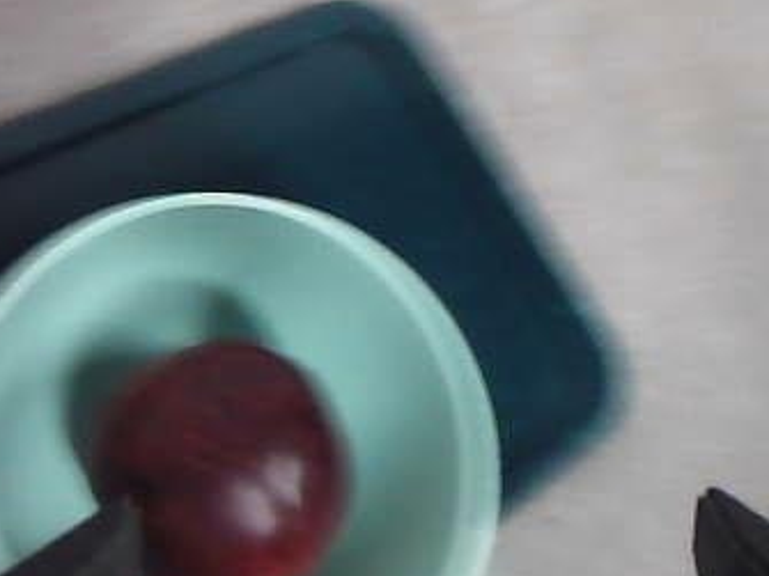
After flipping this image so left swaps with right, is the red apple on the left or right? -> right
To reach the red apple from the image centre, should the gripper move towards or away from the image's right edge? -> away from
